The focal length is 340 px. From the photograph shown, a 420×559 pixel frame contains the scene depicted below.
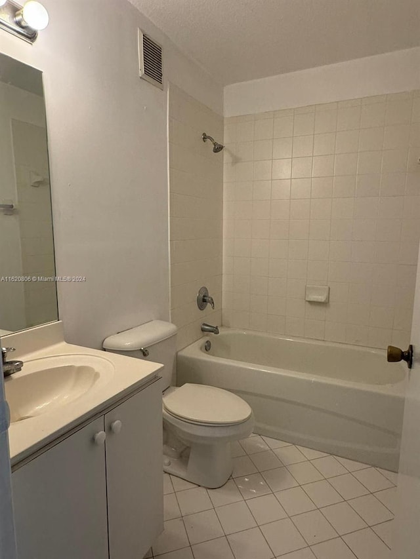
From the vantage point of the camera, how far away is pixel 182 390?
1826 mm

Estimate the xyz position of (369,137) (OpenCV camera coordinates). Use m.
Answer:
(1.06, -0.95, 2.25)

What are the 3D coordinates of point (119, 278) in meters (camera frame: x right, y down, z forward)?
(-0.46, -0.01, 1.71)

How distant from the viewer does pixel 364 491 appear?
1683mm

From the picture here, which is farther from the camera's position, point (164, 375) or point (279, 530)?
point (164, 375)

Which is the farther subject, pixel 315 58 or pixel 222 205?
pixel 222 205

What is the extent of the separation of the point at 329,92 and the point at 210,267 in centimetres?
148

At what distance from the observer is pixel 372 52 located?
2.12 m

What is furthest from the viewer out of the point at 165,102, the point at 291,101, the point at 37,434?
the point at 291,101

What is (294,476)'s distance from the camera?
1782 millimetres

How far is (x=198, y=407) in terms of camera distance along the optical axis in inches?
65.4

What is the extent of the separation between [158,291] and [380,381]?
1.62m

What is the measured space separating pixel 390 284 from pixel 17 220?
7.30ft

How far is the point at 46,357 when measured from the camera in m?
1.23

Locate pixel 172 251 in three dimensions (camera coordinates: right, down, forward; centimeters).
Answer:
(-23, -18, 212)

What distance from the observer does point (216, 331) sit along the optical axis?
96.9 inches

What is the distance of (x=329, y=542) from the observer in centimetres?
140

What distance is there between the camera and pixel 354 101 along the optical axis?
2262 millimetres

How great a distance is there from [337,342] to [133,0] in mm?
2400

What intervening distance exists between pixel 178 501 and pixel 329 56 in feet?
8.88

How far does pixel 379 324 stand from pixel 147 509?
190 centimetres

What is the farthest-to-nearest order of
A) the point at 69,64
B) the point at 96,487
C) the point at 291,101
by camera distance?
1. the point at 291,101
2. the point at 69,64
3. the point at 96,487

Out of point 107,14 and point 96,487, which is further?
point 107,14
